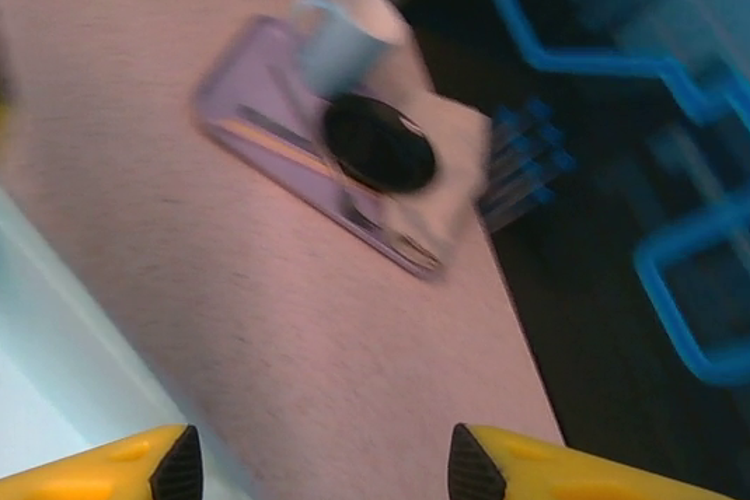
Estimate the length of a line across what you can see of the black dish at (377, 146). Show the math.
Physical size ≈ 13.6 cm
Opposite edges: (322, 118), (434, 174)
Apparent size = √((434 − 322)² + (174 − 118)²) = 125 px
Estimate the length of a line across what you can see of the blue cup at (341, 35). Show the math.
Physical size ≈ 11.3 cm
Opposite edges: (299, 54), (397, 12)
Apparent size = √((397 − 299)² + (54 − 12)²) = 107 px
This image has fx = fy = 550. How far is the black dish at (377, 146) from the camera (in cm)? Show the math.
Distance from the camera = focal length × physical size ÷ apparent size = 550 × 13.6 ÷ 125 = 59.8 cm
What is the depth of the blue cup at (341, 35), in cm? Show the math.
Distance from the camera = focal length × physical size ÷ apparent size = 550 × 11.3 ÷ 107 = 58.1 cm
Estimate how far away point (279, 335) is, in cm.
44.3
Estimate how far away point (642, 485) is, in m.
0.07
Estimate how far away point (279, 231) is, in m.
0.50
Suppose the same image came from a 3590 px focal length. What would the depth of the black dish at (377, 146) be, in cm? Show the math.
Distance from the camera = focal length × physical size ÷ apparent size = 3590 × 13.6 ÷ 125 = 390.6 cm
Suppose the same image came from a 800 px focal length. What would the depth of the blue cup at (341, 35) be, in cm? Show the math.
Distance from the camera = focal length × physical size ÷ apparent size = 800 × 11.3 ÷ 107 = 84.5 cm
